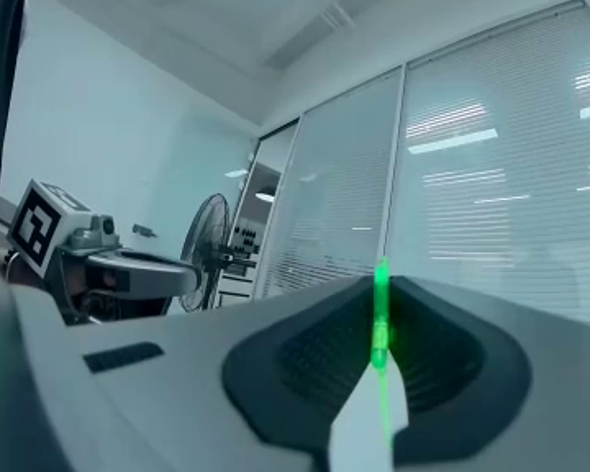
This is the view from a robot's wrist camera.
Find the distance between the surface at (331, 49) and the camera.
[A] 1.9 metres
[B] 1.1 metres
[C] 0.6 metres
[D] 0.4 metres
A
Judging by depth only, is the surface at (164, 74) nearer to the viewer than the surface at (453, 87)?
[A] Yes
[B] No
B
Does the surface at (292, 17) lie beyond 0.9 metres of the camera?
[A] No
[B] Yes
B
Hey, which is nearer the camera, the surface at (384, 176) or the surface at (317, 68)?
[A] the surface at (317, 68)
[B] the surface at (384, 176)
B
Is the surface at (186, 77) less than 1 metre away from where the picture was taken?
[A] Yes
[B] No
B
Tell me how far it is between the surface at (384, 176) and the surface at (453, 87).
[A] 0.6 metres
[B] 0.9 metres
A
